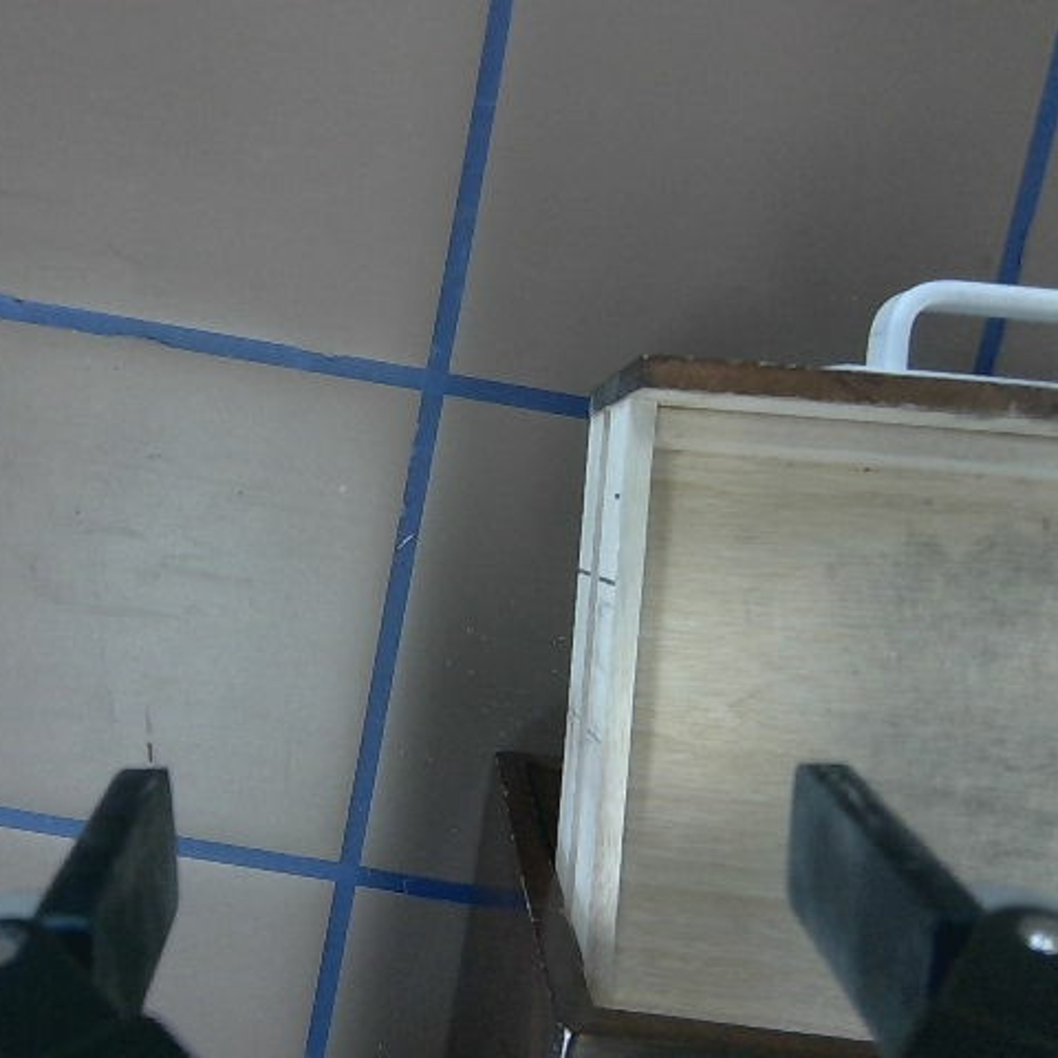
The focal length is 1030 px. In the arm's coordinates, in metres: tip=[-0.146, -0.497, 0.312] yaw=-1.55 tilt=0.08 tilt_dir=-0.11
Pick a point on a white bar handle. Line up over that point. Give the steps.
White bar handle: pixel (946, 296)
Spot straight below the gripper: (442, 523)
Gap right in the image ≈ 0.177 m
Gap up in the image ≈ 0.089 m
Image right, in the arm's axes = (cos(yaw), sin(yaw)) = (cos(-1.55), sin(-1.55)) = (0.021, -1.000)
Image up, in the arm's axes = (-sin(yaw), cos(yaw)) = (1.000, 0.021)
Move = gap right × image right + gap up × image up = 0.177 × (0.021, -1.000) + 0.089 × (1.000, 0.021) = (0.093, -0.175) m
Goal = tip + move = (-0.146, -0.497) + (0.093, -0.175) = (-0.053, -0.672) m
Length of the move = √(0.093² + (-0.175)²) = 0.198 m
Lined up before the move (within 0.02 m)? 0.198 ≥ 0.02, so no
